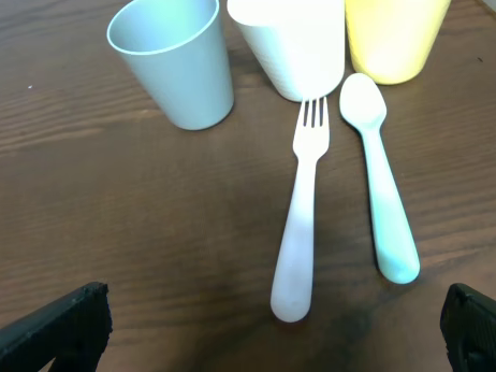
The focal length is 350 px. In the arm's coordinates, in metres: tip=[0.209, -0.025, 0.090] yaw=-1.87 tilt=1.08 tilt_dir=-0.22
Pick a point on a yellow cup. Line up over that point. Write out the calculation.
Yellow cup: pixel (393, 12)
Going straight down, the gripper lands at: (297, 360)
Gap right in the picture ≈ 0.073 m
Gap up in the picture ≈ 0.184 m
Picture right, in the arm's axes = (cos(yaw), sin(yaw)) = (cos(-1.87), sin(-1.87)) = (-0.295, -0.956)
Picture up, in the arm's axes = (-sin(yaw), cos(yaw)) = (0.956, -0.295)
Move = gap right × picture right + gap up × picture up = 0.073 × (-0.295, -0.956) + 0.184 × (0.956, -0.295) = (0.154, -0.124) m
Goal = tip + move = (0.209, -0.025) + (0.154, -0.124) = (0.363, -0.149) m
Length of the move = √(0.154² + (-0.124)²) = 0.198 m
Lined up to begin with (within 0.02 m)? 0.198 ≥ 0.02, so no
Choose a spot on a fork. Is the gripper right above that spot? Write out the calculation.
Fork: pixel (293, 279)
Going straight down, the gripper lands at: (297, 360)
Gap right in the picture ≈ -0.001 m
Gap up in the picture ≈ 0.040 m
Picture right, in the arm's axes = (cos(yaw), sin(yaw)) = (cos(-1.87), sin(-1.87)) = (-0.295, -0.956)
Picture up, in the arm's axes = (-sin(yaw), cos(yaw)) = (0.956, -0.295)
Move = gap right × picture right + gap up × picture up = -0.001 × (-0.295, -0.956) + 0.040 × (0.956, -0.295) = (0.039, -0.011) m
Goal = tip + move = (0.209, -0.025) + (0.039, -0.011) = (0.248, -0.036) m
Length of the move = √(0.039² + (-0.011)²) = 0.041 m
Lined up (within 0.02 m)? 0.041 ≥ 0.02, so no
